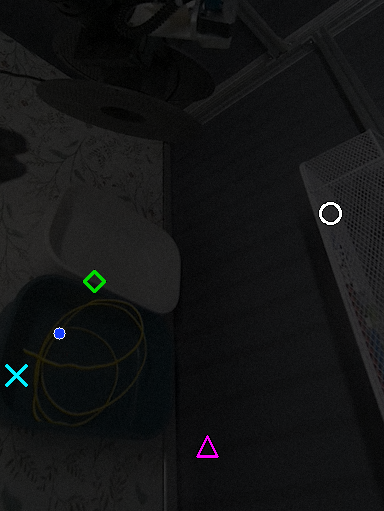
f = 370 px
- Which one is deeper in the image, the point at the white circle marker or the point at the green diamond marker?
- the point at the green diamond marker
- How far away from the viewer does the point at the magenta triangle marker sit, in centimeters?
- 64.4cm
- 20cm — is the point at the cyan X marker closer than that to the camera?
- no
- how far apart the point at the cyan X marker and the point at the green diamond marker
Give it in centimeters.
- 13.3cm
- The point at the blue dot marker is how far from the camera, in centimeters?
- 56.8cm
